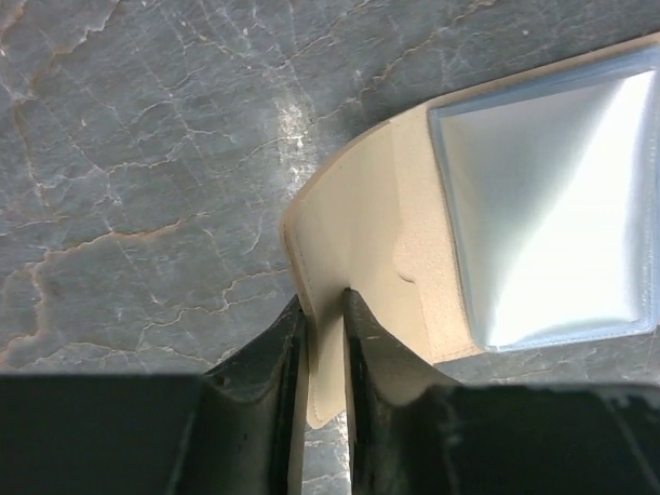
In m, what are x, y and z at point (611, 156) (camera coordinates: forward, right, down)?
(0.140, 0.094, -0.031)

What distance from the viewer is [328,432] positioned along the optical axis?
205mm

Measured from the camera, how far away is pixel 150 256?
0.182 metres

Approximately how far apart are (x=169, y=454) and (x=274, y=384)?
0.043 m

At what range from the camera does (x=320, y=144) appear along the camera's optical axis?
6.13 inches

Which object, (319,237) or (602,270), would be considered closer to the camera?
(319,237)

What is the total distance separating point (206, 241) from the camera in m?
0.176

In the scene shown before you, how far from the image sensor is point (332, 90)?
5.85 inches

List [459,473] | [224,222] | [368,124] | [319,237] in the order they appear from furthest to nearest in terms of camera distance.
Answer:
[224,222] > [368,124] > [319,237] > [459,473]

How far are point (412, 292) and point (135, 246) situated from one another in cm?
11.8

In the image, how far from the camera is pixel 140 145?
0.165m

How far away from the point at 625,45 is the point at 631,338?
0.110 metres

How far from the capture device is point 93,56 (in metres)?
0.155

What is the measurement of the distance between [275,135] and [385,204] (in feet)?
0.156

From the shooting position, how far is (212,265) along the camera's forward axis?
18.0 centimetres

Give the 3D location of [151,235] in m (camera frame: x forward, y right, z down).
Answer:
(0.178, -0.075, -0.005)

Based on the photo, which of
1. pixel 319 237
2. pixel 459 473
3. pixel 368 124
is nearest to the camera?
pixel 459 473

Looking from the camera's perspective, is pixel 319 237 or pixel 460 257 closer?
pixel 319 237

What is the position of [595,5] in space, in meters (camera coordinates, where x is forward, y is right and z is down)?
(0.130, 0.082, -0.075)

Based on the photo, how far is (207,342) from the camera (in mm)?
194

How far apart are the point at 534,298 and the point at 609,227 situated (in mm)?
36

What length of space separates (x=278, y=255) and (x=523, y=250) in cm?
9.4
